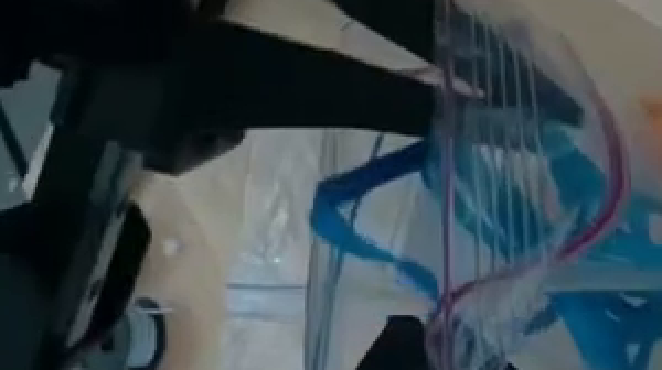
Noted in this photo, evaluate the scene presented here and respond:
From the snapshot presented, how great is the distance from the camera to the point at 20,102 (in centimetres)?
275.6

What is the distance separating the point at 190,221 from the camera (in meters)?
0.58

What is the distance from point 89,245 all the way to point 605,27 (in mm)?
284

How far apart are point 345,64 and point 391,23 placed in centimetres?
1.2

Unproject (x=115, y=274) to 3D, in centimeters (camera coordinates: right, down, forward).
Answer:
(-5.4, 2.3, 18.1)

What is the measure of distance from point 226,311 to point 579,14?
32.3 cm

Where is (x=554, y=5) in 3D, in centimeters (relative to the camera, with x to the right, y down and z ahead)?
(11.7, -9.3, 37.1)

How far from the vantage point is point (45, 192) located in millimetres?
152

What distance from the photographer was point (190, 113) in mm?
134

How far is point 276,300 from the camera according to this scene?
0.49 m

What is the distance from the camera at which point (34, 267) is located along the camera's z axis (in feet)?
0.45

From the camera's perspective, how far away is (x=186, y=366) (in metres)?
0.56

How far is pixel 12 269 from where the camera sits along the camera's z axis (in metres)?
0.14

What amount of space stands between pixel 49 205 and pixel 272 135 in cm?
37.2

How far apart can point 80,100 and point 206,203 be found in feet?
1.44

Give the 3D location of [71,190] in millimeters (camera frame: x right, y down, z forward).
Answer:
(-53, 1, 151)

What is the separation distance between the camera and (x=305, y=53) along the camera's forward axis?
0.14 metres
